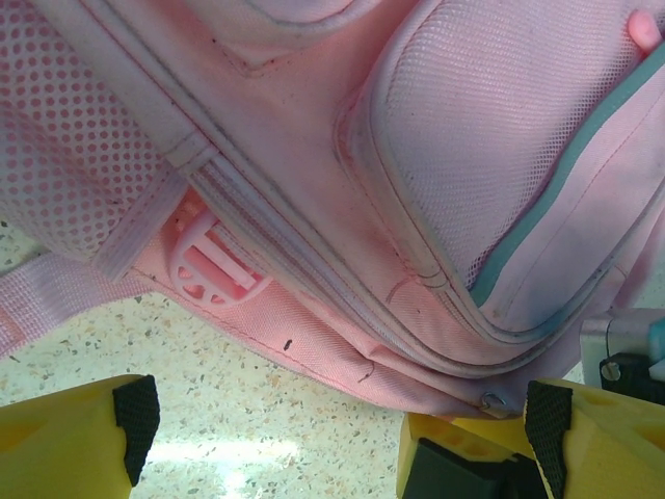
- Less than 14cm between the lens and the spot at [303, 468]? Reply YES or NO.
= NO.
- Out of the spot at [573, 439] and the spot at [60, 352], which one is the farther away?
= spot at [60, 352]
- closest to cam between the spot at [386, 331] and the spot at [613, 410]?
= spot at [613, 410]
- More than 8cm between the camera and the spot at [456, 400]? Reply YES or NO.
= YES.
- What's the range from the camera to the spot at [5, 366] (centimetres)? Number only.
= 14.3
